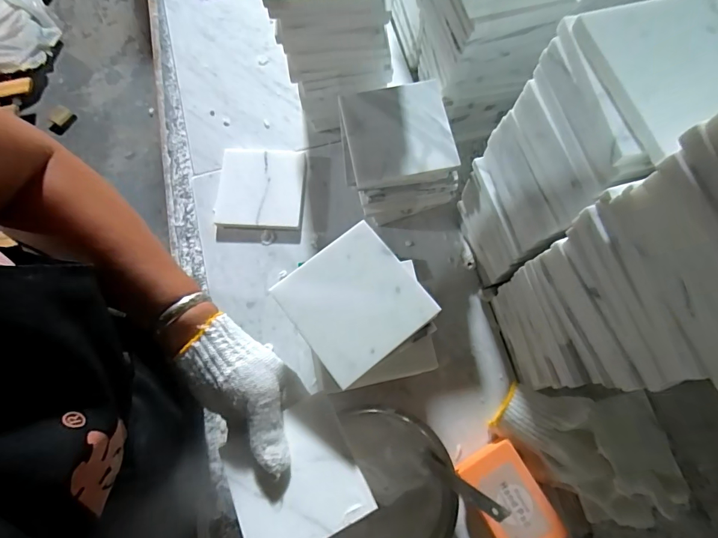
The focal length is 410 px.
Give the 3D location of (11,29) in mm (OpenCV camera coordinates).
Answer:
(-1126, -776, 1328)

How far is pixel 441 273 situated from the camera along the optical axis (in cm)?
47.5

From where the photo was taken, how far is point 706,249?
0.160m

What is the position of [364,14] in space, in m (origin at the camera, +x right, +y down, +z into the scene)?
(0.005, -0.231, 0.372)

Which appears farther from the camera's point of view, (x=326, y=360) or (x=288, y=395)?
(x=288, y=395)

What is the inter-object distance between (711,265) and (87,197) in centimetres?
39.1

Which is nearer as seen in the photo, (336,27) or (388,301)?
(388,301)

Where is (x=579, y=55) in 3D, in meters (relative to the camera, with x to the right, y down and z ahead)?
(0.128, -0.124, 0.239)

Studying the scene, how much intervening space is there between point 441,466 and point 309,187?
33.9 centimetres

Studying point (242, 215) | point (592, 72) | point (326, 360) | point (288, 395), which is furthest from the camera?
point (242, 215)

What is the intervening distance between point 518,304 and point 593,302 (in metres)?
0.131

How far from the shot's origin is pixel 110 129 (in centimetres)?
144.9

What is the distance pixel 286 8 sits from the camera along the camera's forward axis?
14.19 inches

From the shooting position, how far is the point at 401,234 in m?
0.489

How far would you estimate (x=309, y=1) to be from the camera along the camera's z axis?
358 millimetres

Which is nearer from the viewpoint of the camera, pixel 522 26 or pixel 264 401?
pixel 264 401

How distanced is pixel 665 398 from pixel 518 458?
180 millimetres

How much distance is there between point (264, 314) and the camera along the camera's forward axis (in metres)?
0.465

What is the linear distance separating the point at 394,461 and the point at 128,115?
1.633 meters

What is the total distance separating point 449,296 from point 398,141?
180 millimetres

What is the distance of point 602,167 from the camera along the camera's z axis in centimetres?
23.3

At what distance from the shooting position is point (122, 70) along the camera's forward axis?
149.6 centimetres

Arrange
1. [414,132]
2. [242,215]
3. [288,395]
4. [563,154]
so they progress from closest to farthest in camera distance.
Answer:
[563,154] → [288,395] → [414,132] → [242,215]
